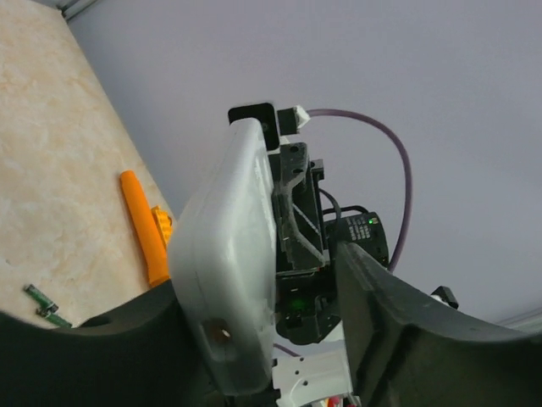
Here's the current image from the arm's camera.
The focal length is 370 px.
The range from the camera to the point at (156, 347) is 0.06 meters.
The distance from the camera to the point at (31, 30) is 0.63 meters.
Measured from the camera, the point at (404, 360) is 0.07 meters away.
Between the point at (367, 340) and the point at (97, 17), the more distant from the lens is the point at (97, 17).
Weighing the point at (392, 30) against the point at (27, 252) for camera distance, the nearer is the point at (27, 252).
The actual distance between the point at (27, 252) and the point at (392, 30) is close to 0.69 meters.
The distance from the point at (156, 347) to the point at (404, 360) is 0.05 meters.
